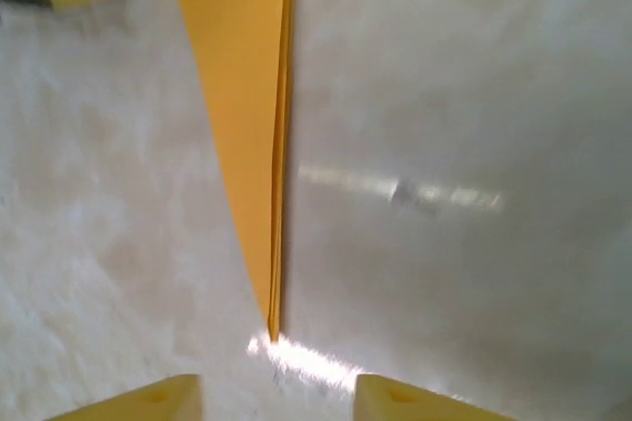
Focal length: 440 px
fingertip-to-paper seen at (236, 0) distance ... 139 mm.
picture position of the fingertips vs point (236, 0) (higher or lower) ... Lower.
